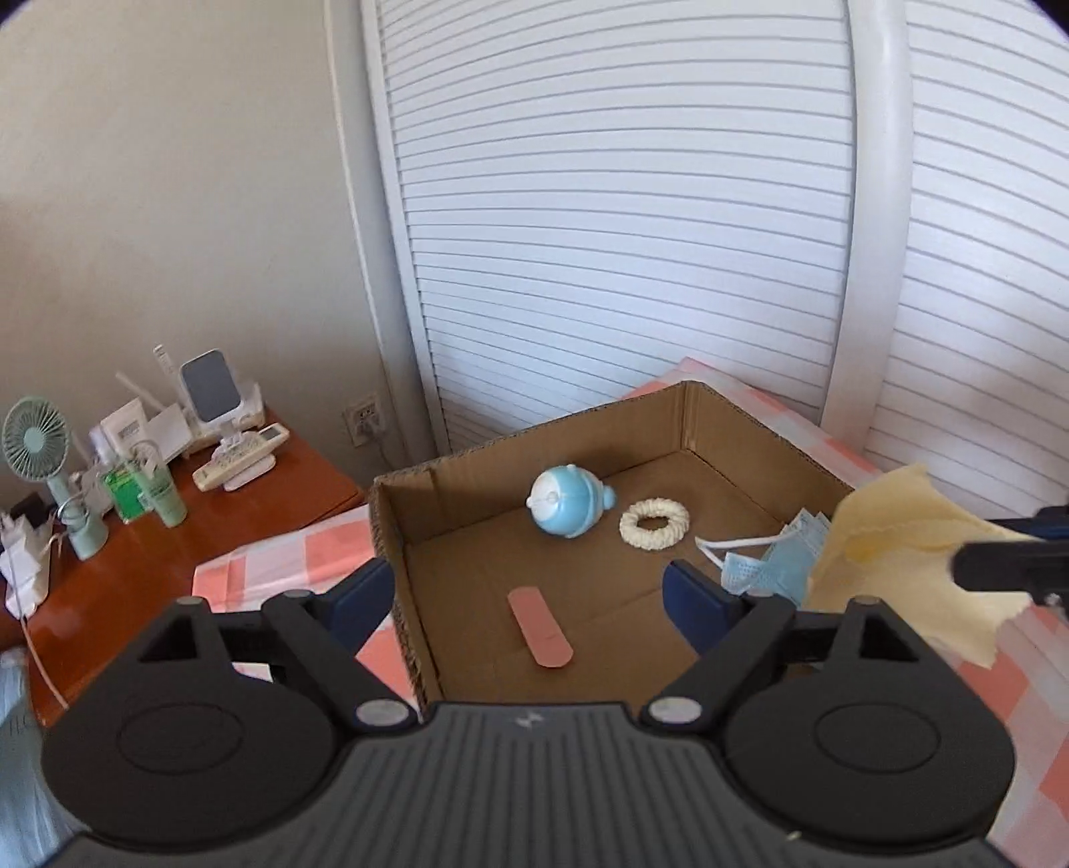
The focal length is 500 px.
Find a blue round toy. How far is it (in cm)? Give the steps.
Location: (566, 509)
Opposite edges: (537, 526), (594, 474)
Apparent size = sqrt((594 - 537)^2 + (526 - 474)^2) = 77 px
Physical size ≈ 4.9 cm
Distance = focal length * physical size / apparent size = 500 * 4.9 / 77 = 31.8 cm
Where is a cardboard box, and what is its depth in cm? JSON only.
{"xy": [755, 428], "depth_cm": 31.5}
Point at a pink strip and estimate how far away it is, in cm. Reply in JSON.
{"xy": [538, 626], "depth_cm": 26.9}
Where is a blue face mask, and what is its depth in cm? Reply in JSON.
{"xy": [769, 565], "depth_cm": 22.1}
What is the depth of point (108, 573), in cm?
41.2
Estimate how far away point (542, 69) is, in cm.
46.9
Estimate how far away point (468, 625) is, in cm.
27.9
